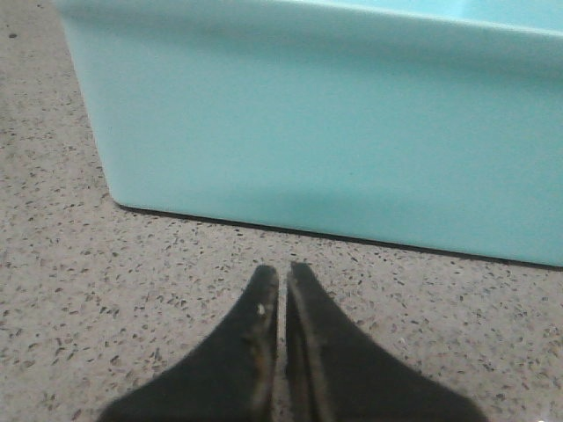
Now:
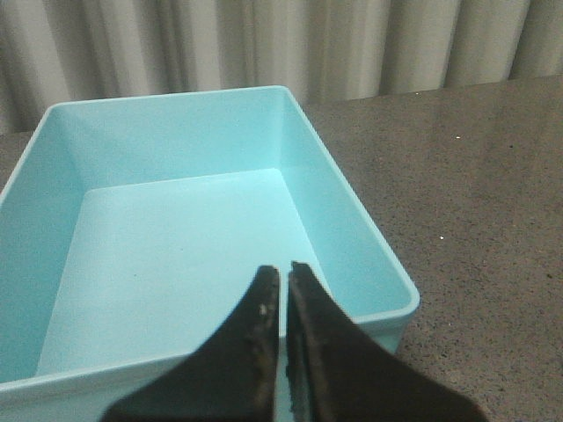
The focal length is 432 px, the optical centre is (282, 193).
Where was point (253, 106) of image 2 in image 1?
out of view
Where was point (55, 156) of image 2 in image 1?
out of view
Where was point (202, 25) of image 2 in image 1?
out of view
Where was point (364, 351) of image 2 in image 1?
on the gripper
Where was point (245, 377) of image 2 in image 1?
on the gripper
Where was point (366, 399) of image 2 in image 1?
on the gripper
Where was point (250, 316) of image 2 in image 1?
on the gripper
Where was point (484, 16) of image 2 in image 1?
out of view
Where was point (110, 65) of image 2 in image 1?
out of view
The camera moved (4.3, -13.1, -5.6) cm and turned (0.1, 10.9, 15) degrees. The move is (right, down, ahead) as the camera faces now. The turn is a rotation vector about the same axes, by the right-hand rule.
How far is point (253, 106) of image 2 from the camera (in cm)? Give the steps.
In image 1: out of view, so can't triangulate
Depth: about 45.5 cm
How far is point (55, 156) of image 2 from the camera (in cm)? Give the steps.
In image 1: out of view, so can't triangulate
Depth: about 39.8 cm
